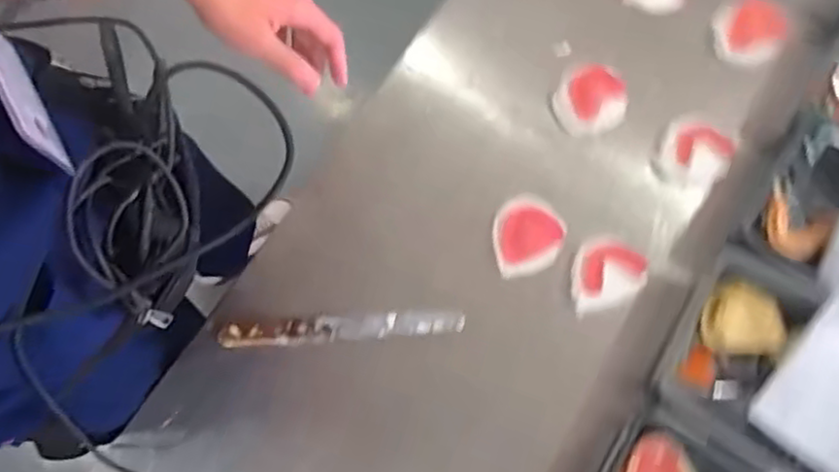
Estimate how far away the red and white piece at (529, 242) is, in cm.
73.1
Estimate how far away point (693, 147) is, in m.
0.742
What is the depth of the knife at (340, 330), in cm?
70.4
